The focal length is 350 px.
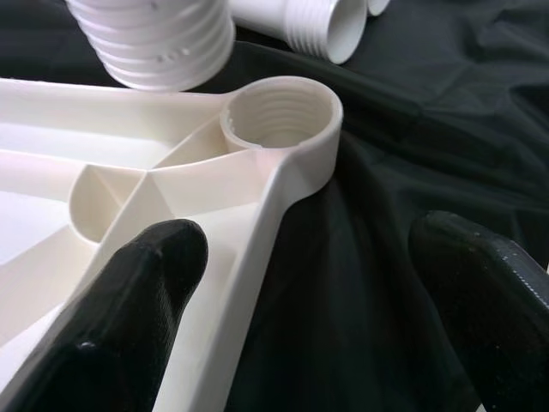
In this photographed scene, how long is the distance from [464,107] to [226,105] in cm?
12.2

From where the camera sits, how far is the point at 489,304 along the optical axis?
6.7cm

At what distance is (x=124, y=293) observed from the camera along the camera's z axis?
0.201 feet

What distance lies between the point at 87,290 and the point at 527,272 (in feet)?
0.261

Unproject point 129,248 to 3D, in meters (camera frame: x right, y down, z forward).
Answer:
(-0.032, 0.009, 0.074)

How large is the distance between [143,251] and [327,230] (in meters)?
0.105

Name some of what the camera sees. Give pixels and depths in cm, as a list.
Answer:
- corner socket (279, 117): 17.9 cm

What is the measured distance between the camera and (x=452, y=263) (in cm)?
7.8

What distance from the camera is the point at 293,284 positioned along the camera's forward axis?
0.149 metres

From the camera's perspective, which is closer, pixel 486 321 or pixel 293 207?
pixel 486 321

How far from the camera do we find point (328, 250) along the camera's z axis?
6.12 inches

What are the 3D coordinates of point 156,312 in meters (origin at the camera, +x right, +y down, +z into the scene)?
(-0.024, 0.022, 0.069)

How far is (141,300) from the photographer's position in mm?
64

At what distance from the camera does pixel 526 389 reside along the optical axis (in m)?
0.061

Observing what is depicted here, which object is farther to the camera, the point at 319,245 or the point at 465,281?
the point at 319,245

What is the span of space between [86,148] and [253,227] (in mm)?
143

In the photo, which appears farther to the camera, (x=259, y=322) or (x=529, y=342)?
(x=259, y=322)

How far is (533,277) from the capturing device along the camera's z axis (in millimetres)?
61
